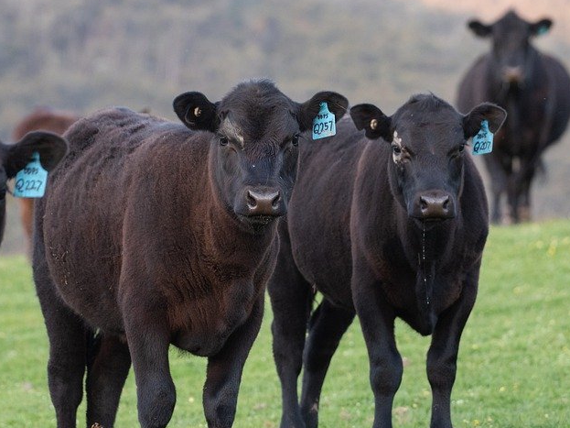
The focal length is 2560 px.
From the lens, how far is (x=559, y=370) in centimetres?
2600

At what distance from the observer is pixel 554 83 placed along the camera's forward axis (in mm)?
47302

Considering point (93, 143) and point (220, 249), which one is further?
point (93, 143)

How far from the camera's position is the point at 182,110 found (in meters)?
16.9

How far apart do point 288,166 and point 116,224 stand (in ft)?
6.08

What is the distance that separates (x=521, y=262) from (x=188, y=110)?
2016cm

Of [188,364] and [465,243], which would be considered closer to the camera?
[465,243]

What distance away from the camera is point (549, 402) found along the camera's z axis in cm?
2321

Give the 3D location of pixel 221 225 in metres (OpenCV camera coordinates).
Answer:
(-0.40, 0.08, 16.43)

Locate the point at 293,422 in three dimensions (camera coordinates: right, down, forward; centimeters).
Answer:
(7, 172, 2119)

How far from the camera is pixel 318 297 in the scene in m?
28.1

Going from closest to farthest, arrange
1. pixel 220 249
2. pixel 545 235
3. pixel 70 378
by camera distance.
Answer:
pixel 220 249, pixel 70 378, pixel 545 235

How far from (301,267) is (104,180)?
354 centimetres

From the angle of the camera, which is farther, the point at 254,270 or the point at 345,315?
the point at 345,315

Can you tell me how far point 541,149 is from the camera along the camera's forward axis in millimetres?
44309

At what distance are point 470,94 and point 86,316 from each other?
28403 millimetres

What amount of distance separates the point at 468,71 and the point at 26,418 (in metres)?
23.0

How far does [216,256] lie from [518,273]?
19.5m

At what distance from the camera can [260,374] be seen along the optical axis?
1158 inches

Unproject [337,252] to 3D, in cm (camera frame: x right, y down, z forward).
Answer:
(42, 31, 2058)

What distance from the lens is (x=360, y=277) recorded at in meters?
19.1

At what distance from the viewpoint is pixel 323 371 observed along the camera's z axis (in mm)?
22384

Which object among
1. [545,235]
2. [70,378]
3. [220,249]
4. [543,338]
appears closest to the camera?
[220,249]
